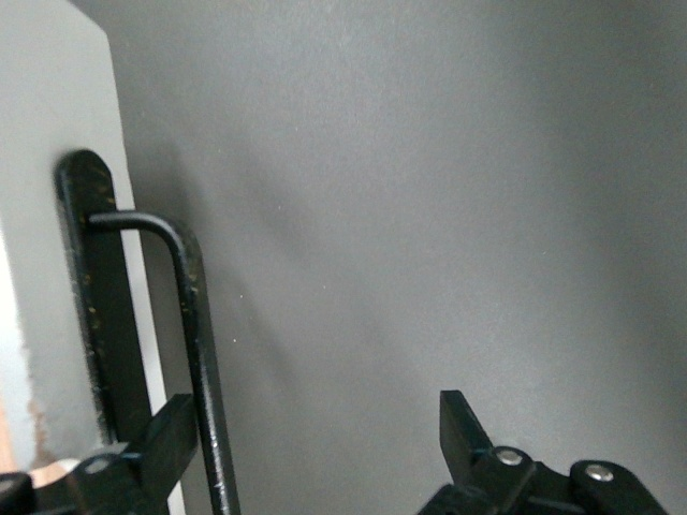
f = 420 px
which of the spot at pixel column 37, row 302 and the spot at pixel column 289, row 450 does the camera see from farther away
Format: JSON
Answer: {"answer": "spot at pixel column 289, row 450"}
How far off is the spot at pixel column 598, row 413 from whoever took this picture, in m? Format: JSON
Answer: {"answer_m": 0.306}
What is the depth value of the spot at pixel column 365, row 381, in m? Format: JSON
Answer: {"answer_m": 0.301}
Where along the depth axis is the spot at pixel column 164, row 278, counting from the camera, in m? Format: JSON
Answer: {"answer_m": 0.288}
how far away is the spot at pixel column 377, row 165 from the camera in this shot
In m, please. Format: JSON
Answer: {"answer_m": 0.280}
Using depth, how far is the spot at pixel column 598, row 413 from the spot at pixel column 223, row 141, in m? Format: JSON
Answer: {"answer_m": 0.333}
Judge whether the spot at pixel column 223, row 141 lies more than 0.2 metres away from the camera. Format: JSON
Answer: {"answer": true}
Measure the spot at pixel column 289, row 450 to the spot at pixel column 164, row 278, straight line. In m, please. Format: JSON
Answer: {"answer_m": 0.154}
